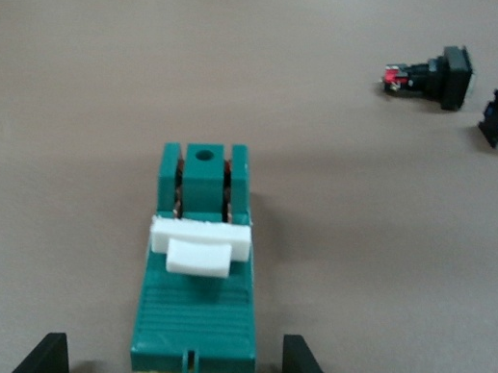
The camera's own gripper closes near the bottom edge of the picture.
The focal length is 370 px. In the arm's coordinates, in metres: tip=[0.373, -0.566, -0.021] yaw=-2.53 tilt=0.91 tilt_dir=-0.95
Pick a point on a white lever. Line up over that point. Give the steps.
White lever: pixel (201, 248)
Going straight down, the gripper lands at: (175, 356)
Gap right in the image ≈ 0.013 m
Gap up in the image ≈ 0.015 m
Image right, in the arm's axes = (cos(yaw), sin(yaw)) = (cos(-2.53), sin(-2.53)) = (-0.819, -0.574)
Image up, in the arm's axes = (-sin(yaw), cos(yaw)) = (0.574, -0.819)
Move = gap right × image right + gap up × image up = 0.013 × (-0.819, -0.574) + 0.015 × (0.574, -0.819) = (-0.002, -0.020) m
Target = tip + move = (0.373, -0.566) + (-0.002, -0.020) = (0.371, -0.586) m
Distance to move = √((-0.002)² + (-0.020)²) = 0.02010 m
Lined up before moving (within 0.02 m)? 0.02010 ≥ 0.02, so no
